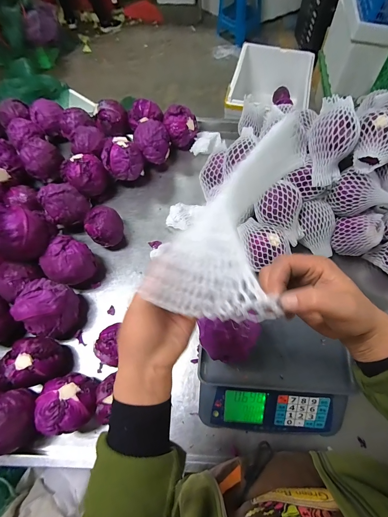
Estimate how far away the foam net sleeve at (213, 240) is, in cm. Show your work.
Edges: (290, 112), (260, 321)
True span ≈ 21.2 cm
Span in the image = sqrt((290 - 260)^2 + (321 - 112)^2) = 211 px
Focal length ≈ 250 px
Distance from the camera = focal length * true span / span in the image = 250 * 21.2 / 211 = 25.1 cm
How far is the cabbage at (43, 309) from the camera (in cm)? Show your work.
Edges: (25, 285), (76, 332)
True span ≈ 17.1 cm
Span in the image = sqrt((76 - 25)^2 + (332 - 285)^2) = 69 px
Distance from the camera = focal length * true span / span in the image = 250 * 17.1 / 69 = 62.0 cm
